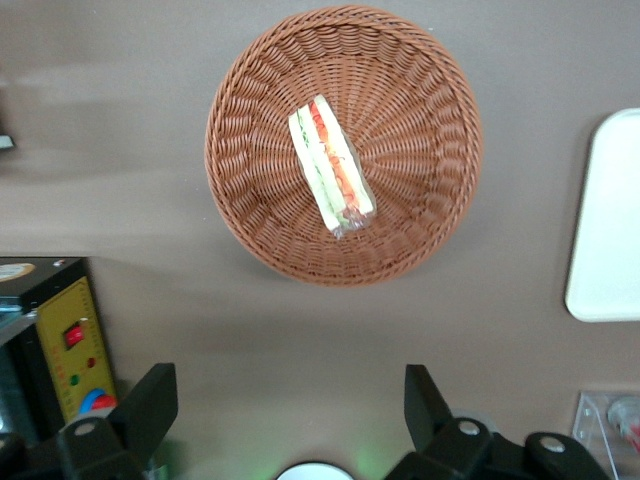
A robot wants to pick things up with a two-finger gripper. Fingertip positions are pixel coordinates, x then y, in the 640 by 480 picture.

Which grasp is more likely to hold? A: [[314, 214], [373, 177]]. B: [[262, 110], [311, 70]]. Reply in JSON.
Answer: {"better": "A", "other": "misses"}

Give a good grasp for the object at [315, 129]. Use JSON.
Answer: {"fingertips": [[304, 192], [368, 163]]}

